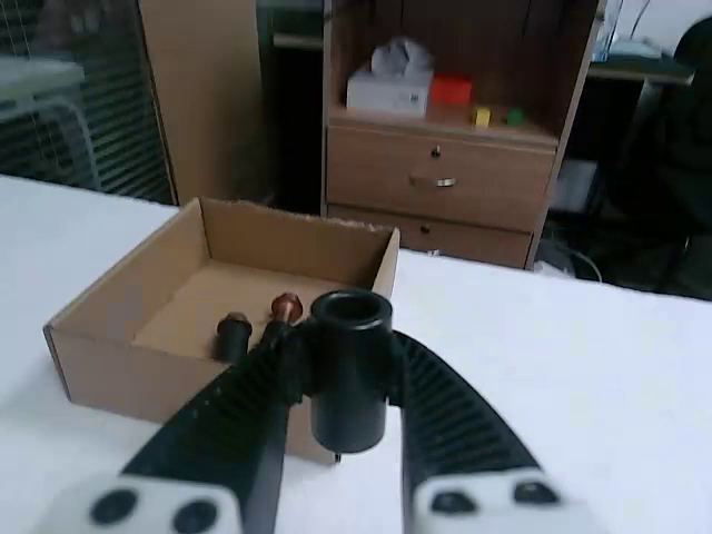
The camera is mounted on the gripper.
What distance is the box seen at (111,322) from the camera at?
I'd estimate 28.5 cm.
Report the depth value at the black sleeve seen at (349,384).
12.0 cm or so.
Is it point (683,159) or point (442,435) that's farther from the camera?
Point (683,159), it's more distant.
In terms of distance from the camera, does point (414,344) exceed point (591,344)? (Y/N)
N.
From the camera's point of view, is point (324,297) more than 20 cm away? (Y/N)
N.
